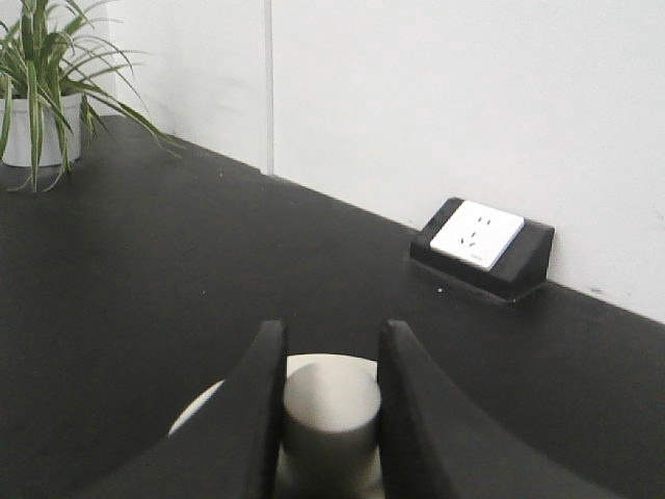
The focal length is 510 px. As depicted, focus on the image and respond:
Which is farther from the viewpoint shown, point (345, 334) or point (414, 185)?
point (414, 185)

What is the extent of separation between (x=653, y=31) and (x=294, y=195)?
580mm

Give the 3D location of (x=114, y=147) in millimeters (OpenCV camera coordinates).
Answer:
(-503, -197, 1185)

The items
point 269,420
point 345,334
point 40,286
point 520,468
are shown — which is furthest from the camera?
point 40,286

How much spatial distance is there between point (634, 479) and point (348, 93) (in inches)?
25.44

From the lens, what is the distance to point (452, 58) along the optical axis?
0.68 m

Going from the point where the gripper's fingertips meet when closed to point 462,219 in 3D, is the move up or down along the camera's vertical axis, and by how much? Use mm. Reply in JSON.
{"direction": "up", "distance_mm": 46}

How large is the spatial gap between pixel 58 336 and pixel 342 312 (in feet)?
0.93

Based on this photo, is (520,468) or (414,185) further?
(414,185)

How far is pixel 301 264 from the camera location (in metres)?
0.67

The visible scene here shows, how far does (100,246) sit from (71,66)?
1.830ft

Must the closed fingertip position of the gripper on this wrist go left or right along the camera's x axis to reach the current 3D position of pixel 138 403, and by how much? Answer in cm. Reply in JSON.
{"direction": "left", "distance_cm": 15.8}

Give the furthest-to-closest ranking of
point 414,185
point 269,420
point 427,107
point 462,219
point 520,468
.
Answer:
point 414,185 → point 427,107 → point 462,219 → point 269,420 → point 520,468

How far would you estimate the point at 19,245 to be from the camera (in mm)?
687

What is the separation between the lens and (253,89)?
1022mm

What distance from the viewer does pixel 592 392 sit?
0.45 m

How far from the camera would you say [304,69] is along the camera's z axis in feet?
2.94

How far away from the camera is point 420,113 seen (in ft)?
2.42

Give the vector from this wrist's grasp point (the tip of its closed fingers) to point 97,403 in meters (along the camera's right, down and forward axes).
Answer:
(-0.191, 0.109, 0.296)

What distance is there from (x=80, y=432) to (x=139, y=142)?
96.5 cm

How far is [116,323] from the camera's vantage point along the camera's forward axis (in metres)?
0.53

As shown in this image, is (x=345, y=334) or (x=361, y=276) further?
(x=361, y=276)

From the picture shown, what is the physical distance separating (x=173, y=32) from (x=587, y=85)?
0.95 metres

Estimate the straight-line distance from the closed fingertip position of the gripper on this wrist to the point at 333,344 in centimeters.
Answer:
39.2

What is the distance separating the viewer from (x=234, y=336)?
512 millimetres

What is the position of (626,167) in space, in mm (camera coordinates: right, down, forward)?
(315, -69, 553)

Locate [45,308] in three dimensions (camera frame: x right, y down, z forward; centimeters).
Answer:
(-30.6, 8.1, 54.7)
